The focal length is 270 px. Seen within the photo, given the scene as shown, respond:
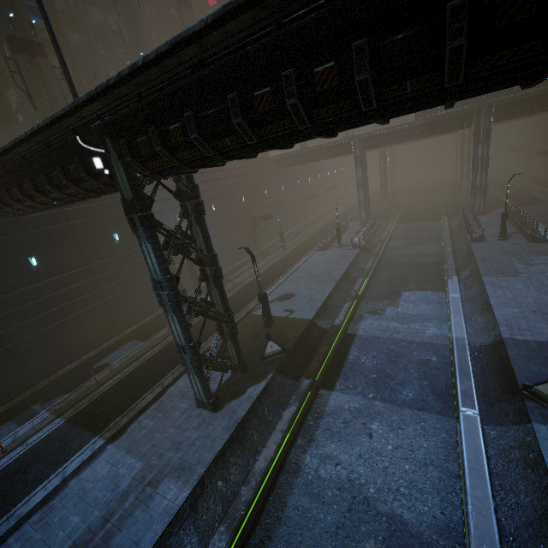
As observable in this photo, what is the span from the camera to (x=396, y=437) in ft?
35.5

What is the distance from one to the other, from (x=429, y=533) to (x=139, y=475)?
32.3 feet

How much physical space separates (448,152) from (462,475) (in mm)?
92155

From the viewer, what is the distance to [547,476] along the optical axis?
793 centimetres

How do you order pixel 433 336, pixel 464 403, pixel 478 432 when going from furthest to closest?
pixel 433 336 → pixel 464 403 → pixel 478 432

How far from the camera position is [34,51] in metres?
20.6

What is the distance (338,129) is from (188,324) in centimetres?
952

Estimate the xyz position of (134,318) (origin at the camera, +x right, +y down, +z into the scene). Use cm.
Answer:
(-1181, 382, 2327)

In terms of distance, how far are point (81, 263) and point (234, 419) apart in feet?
52.8

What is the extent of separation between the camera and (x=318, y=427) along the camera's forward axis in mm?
11914

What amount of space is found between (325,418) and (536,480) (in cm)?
688

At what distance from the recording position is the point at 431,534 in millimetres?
7961

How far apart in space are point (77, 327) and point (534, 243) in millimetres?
36423

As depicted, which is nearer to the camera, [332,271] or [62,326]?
[62,326]

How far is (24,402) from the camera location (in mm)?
15969

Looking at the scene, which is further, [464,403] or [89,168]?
[464,403]

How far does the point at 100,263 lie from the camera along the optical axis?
2066 centimetres

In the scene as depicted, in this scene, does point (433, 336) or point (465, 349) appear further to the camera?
point (433, 336)

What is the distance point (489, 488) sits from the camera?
319 inches

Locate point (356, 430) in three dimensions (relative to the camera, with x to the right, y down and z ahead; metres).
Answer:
(3.46, 6.54, 11.46)

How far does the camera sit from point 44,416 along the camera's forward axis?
1445cm

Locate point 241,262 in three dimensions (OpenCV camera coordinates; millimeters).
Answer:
(-4061, -1462, 34656)

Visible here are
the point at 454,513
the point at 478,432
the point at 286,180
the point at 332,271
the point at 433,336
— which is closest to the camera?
the point at 454,513
